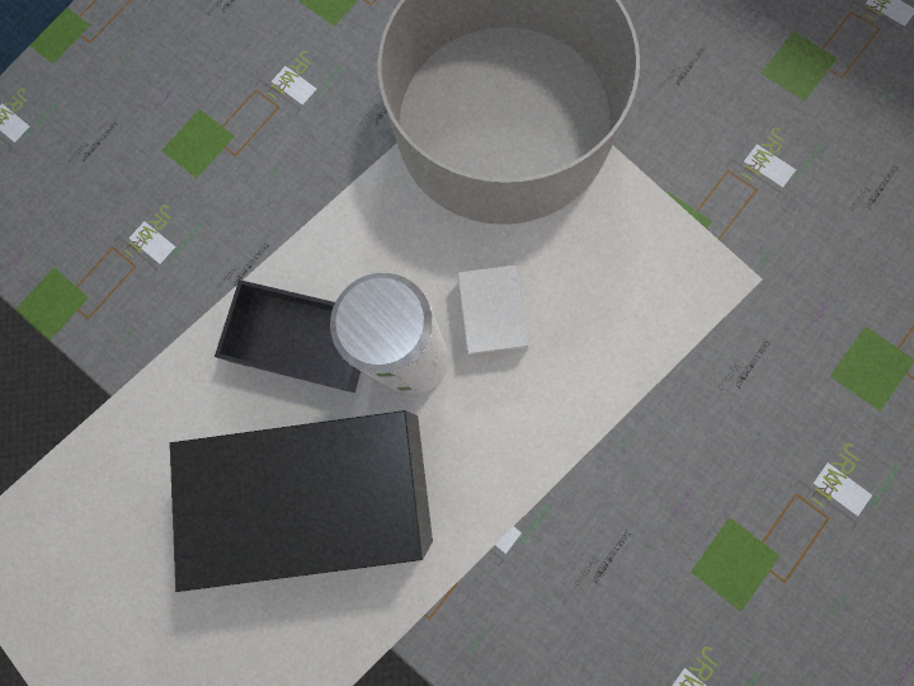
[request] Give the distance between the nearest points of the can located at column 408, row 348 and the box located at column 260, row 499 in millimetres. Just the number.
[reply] 15
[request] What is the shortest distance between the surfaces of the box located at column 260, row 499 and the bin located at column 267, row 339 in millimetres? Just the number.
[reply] 23
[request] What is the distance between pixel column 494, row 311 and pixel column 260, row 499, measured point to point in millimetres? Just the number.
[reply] 193
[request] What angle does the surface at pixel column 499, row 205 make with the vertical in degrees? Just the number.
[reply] 1
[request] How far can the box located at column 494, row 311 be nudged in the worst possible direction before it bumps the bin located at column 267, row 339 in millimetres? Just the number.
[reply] 65
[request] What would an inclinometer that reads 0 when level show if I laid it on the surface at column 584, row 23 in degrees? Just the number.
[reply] 89
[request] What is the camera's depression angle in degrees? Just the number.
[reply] 79
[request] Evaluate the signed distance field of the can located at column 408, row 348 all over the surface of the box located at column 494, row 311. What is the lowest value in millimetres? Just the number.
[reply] 14
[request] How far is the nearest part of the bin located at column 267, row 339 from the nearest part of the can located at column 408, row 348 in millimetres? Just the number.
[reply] 8
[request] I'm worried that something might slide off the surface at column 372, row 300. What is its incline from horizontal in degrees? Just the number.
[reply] 0
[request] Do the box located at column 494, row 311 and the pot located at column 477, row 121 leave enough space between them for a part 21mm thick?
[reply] yes
